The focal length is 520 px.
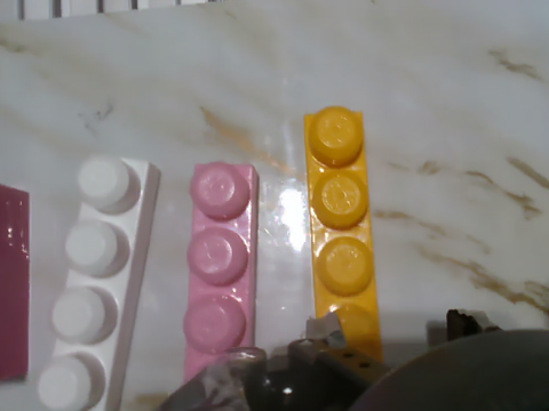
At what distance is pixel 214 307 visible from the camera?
240 millimetres

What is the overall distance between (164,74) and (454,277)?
196mm

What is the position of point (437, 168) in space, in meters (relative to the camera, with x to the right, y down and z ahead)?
(0.090, -0.020, 0.280)

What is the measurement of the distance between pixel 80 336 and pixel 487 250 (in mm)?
208

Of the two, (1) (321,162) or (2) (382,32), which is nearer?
(1) (321,162)

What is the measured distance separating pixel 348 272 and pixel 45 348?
16.6cm

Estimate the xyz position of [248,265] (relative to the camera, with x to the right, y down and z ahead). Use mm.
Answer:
(-13, 30, 261)

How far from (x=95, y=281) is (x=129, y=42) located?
0.451ft

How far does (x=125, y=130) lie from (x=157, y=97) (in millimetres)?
26

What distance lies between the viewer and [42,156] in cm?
29.7

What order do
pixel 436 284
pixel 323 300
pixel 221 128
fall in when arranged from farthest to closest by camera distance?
1. pixel 221 128
2. pixel 436 284
3. pixel 323 300

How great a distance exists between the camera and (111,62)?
0.992 feet

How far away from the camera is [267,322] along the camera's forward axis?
274 millimetres

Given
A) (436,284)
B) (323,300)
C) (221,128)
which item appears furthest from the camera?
(221,128)

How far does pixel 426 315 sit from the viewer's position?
0.883 feet

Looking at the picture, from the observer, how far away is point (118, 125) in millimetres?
296

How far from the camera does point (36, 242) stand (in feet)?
0.950

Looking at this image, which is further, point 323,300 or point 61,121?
point 61,121

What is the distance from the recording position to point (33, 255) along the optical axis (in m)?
0.289

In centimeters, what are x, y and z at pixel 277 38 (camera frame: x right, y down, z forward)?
(0.2, -9.6, 29.8)

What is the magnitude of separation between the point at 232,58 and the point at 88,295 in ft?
0.490

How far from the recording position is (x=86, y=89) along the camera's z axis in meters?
0.301
